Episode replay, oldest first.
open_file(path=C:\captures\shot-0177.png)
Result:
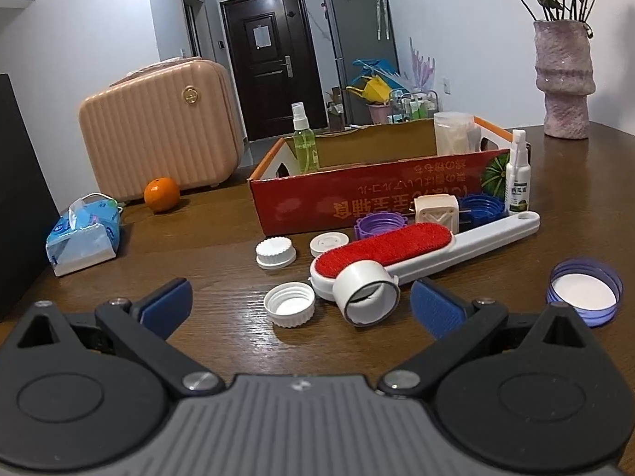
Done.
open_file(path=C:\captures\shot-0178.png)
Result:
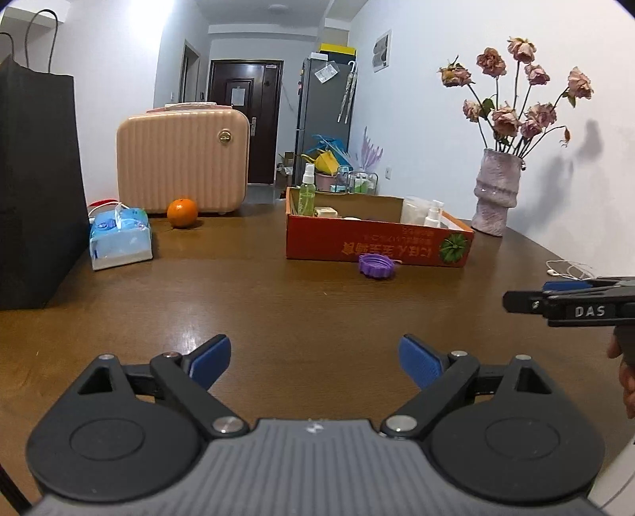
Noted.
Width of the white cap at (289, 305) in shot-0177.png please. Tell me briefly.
3.9 cm wide.
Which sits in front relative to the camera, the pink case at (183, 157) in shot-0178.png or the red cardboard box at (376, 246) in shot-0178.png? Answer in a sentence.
That would be the red cardboard box.
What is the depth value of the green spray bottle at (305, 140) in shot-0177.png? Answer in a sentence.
The camera is 53.3 cm from the green spray bottle at (305, 140) in shot-0177.png.
